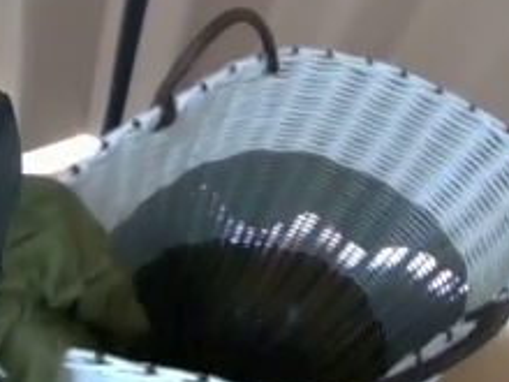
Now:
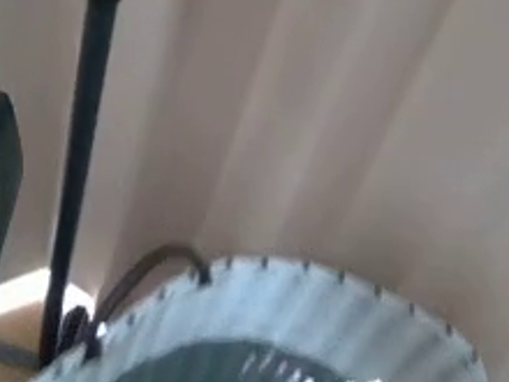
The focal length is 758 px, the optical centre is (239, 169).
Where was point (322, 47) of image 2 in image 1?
out of view
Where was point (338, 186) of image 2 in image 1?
[390, 8]
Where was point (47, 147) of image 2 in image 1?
out of view
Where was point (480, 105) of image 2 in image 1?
out of view
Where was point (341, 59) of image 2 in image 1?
out of view
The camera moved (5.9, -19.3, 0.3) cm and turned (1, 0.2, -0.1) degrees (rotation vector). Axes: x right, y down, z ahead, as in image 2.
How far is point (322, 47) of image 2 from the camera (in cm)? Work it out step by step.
Same point in image 1: out of view, so can't triangulate
Estimated depth ≈ 74.3 cm
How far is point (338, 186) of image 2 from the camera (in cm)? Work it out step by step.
Same point in image 1: (390, 8)
Lens distortion: small
Corrected for the turn = (390, 8) rotated by (-1, -0.2, 0.1) degrees = (387, 22)
Parallax in y = 22 − 186 = -164 px
Pixels from centre = 22 − 169 = -147 px
Depth = (focal length × move down − pixels from centre × move ahead) ÷ parallax = (758 × (-19.3) − (-147) × 0.3) ÷ (-164) = (-14629.4 − (-44.1)) ÷ (-164) = -14585.3 ÷ (-164) = 88.9 cm
